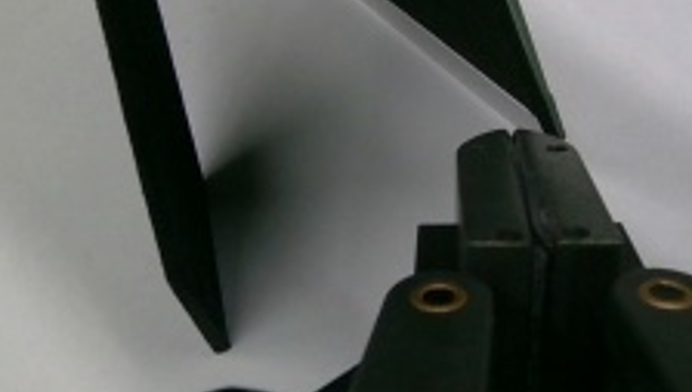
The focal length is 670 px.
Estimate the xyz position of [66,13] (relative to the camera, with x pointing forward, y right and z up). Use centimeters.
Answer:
(22.3, -8.7, 5.8)

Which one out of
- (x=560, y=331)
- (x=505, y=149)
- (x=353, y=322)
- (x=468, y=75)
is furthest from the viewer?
(x=468, y=75)

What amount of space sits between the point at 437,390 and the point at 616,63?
0.464 feet

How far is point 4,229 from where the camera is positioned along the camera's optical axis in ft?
0.64

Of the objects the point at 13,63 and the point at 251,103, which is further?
the point at 13,63

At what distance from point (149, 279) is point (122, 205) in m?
0.02

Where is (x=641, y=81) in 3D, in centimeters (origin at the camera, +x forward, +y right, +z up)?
(16.9, 7.9, 3.0)

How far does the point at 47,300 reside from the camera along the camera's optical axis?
0.598 feet

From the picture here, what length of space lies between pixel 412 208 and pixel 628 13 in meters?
0.08

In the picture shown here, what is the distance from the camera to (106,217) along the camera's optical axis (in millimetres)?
189

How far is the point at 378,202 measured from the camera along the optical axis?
0.564ft

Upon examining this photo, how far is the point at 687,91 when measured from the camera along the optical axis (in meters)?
0.17

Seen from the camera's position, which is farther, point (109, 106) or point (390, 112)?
point (109, 106)

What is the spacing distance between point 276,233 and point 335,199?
17mm

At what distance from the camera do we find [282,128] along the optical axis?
18.7 cm

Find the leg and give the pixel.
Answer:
(137, 78)

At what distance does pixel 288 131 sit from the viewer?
0.19 metres

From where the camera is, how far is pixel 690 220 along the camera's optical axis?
0.15 metres
